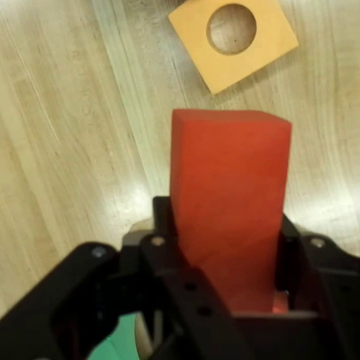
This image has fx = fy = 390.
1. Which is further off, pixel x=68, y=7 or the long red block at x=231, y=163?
pixel x=68, y=7
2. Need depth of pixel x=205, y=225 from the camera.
13.7 cm
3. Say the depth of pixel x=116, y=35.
34.0 cm
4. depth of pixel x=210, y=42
31.9 cm
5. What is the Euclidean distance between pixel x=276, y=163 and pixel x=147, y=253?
5.2 cm
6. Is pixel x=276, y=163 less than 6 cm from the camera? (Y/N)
N
